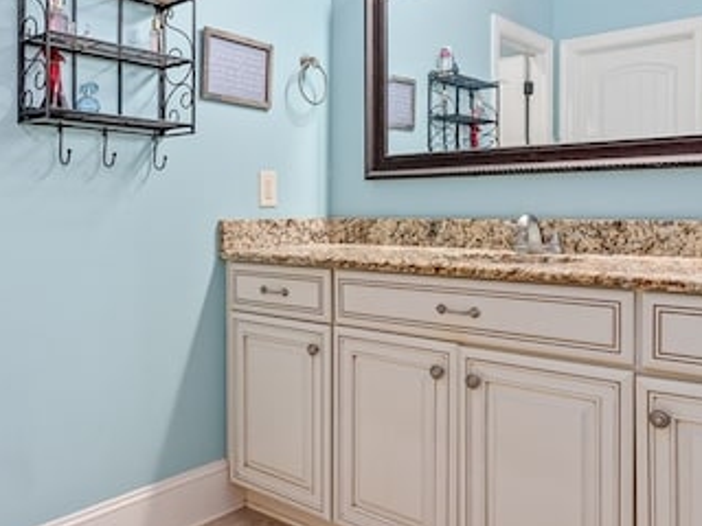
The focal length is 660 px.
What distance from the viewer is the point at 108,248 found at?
1.85 meters

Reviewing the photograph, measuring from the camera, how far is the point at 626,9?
1844mm

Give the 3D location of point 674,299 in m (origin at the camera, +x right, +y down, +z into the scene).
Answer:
(0.62, 0.06, 1.31)

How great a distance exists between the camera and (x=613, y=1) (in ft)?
6.10

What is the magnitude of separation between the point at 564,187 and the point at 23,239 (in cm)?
153

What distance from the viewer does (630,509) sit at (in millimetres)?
1386

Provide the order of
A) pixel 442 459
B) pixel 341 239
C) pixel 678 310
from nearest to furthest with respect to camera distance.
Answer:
pixel 678 310
pixel 442 459
pixel 341 239

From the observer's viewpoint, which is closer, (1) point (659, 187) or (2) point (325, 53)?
(1) point (659, 187)

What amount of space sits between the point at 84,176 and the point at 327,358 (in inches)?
33.1

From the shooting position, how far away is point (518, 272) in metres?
1.48

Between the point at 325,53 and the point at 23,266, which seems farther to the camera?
the point at 325,53

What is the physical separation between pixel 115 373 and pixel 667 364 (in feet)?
4.64

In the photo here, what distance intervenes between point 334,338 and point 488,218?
66cm

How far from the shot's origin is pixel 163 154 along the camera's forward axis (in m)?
1.96

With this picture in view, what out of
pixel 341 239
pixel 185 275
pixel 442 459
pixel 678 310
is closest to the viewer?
pixel 678 310

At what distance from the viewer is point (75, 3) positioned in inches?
67.4

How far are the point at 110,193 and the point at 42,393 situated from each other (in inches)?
22.1

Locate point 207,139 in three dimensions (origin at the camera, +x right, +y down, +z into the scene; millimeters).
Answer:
(-466, -404, 2090)

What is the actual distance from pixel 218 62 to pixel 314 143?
53 cm

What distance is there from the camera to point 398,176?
2.34m

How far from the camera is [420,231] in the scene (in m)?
2.28

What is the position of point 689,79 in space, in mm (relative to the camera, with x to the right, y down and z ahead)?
(903, -494, 1764)

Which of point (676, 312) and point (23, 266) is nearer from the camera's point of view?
point (676, 312)
